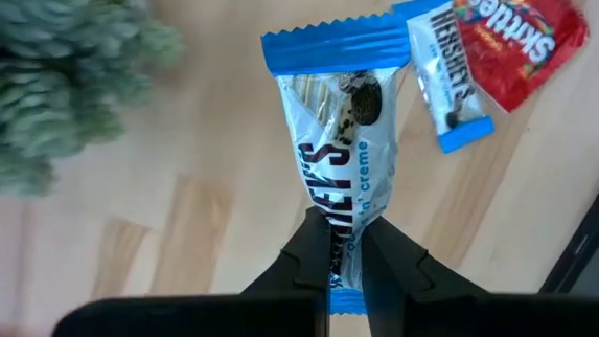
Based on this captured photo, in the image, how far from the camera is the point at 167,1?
205 millimetres

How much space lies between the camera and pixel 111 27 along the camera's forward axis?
0.123 metres

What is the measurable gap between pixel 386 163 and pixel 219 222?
0.578 ft

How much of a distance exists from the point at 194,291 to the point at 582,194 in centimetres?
28.3

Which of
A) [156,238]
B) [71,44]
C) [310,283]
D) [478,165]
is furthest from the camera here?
[156,238]

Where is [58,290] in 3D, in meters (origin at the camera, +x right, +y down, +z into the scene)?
(-0.188, 0.095, 0.270)

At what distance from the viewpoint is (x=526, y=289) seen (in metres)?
0.239

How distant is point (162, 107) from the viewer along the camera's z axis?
0.731 ft

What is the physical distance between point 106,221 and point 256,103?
0.141m

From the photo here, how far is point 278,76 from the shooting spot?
0.086 m

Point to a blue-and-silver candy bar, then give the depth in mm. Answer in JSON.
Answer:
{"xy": [345, 142], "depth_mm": 87}

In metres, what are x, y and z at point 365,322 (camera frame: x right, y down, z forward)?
(0.050, 0.118, 0.257)

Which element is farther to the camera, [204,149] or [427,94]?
[204,149]

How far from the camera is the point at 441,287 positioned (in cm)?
6.0

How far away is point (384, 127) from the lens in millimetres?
87

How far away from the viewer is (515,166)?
0.215 m

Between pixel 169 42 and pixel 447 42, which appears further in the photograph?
pixel 447 42

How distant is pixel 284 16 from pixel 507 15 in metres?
0.128
